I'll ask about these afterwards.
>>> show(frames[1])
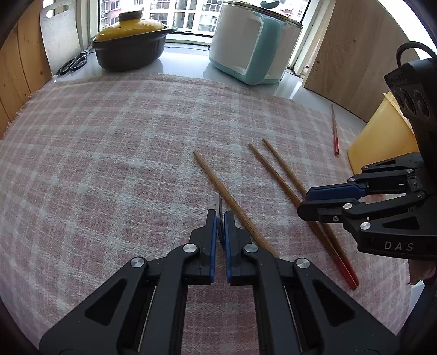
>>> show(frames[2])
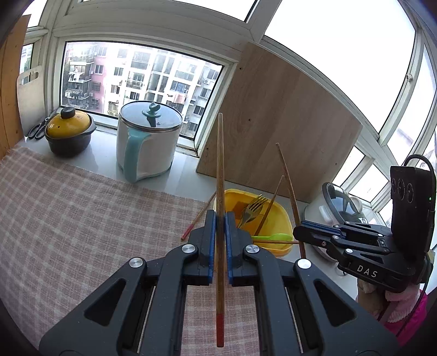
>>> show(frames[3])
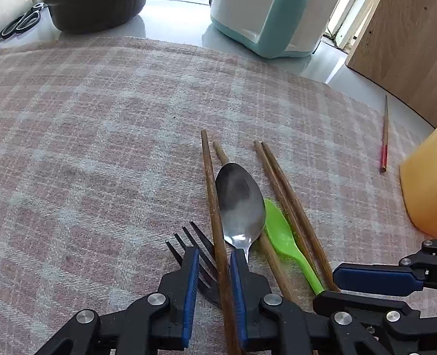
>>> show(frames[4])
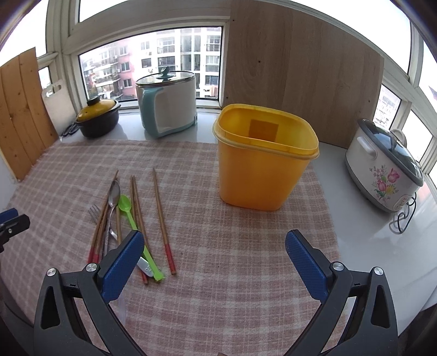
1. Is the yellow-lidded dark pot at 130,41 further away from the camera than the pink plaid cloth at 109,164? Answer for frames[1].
Yep.
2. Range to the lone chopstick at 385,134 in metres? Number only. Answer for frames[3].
0.246
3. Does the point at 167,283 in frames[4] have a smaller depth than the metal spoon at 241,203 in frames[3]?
Nope.
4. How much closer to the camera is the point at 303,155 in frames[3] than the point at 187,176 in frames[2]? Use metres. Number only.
0.297
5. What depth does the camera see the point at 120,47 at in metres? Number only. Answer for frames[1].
0.192
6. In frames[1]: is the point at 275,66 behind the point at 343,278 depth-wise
Yep.
